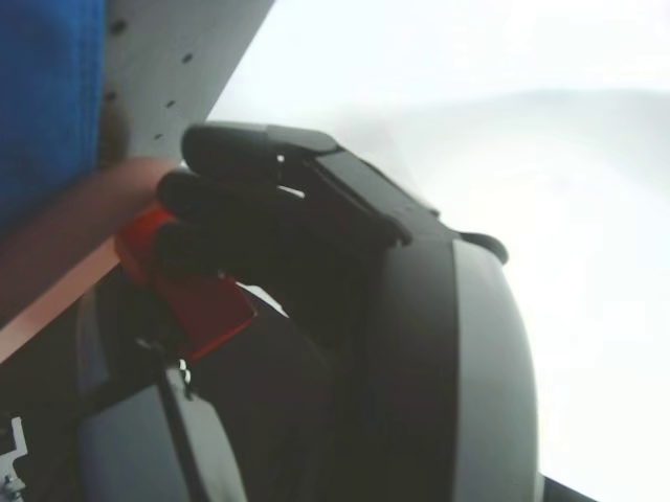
The z-distance from the camera to the surface at column 59, row 272 is 4in.
The range from the camera to the surface at column 41, row 280 is 4in.
The depth of the surface at column 34, row 270 is 4in.
